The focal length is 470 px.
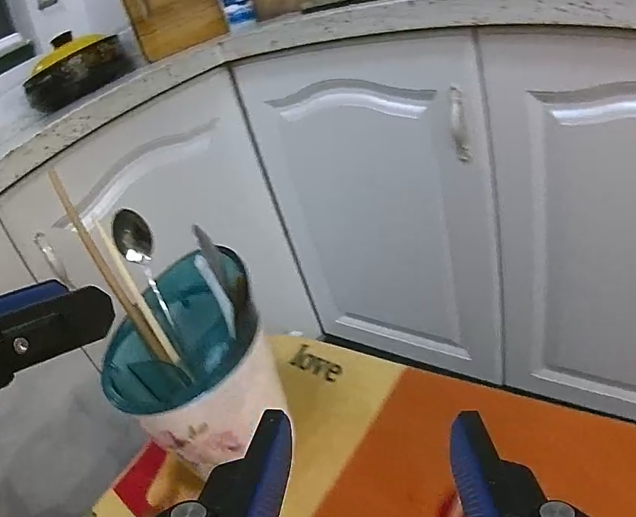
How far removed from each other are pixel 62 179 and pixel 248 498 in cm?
64.8

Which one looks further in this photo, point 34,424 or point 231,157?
point 231,157

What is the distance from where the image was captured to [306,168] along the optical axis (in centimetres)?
83.3

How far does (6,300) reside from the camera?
0.552ft

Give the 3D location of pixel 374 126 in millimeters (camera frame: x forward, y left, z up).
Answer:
(688, -83, 201)

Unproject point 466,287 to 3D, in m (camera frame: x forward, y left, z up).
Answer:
(0.767, -0.252, -0.046)

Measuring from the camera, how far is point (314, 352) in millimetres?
423

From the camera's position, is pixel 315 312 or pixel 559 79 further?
pixel 315 312

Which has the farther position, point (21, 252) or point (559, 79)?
point (21, 252)

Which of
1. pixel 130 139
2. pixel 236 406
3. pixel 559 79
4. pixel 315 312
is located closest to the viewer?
pixel 236 406

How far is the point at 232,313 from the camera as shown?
1.027 ft

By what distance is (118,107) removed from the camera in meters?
0.625

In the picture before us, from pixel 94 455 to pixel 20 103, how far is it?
85.0cm

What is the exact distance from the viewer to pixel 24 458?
0.576 meters

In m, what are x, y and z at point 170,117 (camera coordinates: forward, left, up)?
(0.721, 0.243, 0.233)

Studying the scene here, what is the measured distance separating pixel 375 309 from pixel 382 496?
2.260 ft

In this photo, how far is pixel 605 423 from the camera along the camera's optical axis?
270mm

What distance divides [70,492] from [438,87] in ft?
2.777

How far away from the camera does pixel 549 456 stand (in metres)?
0.267

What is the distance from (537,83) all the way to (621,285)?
31.0 cm

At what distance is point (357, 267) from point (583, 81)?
1.852 ft

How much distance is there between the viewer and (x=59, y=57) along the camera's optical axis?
0.832 meters

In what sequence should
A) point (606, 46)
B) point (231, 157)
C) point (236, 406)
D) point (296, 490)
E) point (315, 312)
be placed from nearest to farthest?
point (236, 406) → point (296, 490) → point (606, 46) → point (231, 157) → point (315, 312)
